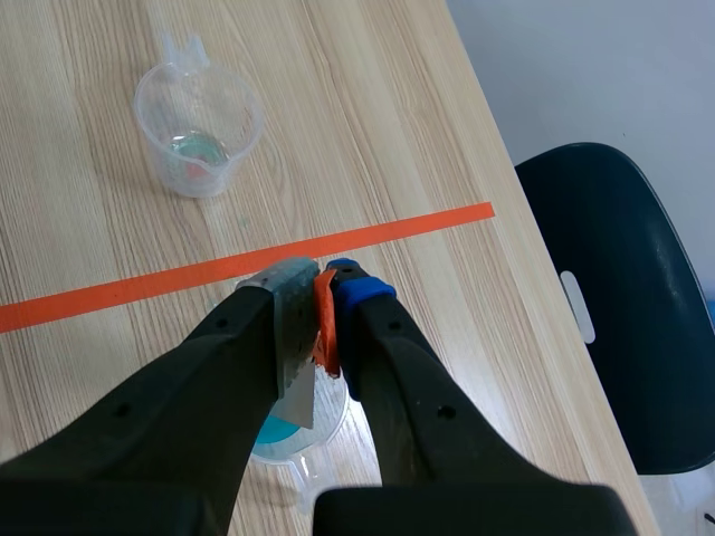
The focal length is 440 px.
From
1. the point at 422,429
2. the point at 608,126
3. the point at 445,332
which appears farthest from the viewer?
the point at 608,126

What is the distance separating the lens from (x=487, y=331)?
19.77 inches

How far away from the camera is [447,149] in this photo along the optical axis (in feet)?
1.79

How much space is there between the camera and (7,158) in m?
0.35

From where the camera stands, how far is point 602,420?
540 mm

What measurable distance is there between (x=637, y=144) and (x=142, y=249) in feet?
3.68

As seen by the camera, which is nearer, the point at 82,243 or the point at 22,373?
the point at 22,373

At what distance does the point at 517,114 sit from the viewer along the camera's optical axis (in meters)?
1.12

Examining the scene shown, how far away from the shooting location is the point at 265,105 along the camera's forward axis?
1.510 feet

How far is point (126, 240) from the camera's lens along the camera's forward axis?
14.65 inches

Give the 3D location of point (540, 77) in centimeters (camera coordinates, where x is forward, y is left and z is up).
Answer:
(100.6, -40.8, 43.7)

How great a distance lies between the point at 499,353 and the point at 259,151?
345mm

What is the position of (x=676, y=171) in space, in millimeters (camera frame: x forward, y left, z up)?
(1055, -763, 230)

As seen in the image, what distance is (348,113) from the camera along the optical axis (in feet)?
1.64

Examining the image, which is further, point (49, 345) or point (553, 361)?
point (553, 361)

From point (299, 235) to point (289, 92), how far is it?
16.5cm

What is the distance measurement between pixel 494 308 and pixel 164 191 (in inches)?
14.72

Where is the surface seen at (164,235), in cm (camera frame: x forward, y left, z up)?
(38.6, 17.7, 2.7)

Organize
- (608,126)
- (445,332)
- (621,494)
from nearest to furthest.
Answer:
(445,332) → (621,494) → (608,126)

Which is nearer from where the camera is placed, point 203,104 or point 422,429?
point 422,429

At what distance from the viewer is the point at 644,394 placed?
0.57 meters

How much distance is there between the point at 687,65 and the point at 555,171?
20.90 inches

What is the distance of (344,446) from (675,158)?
106.8cm
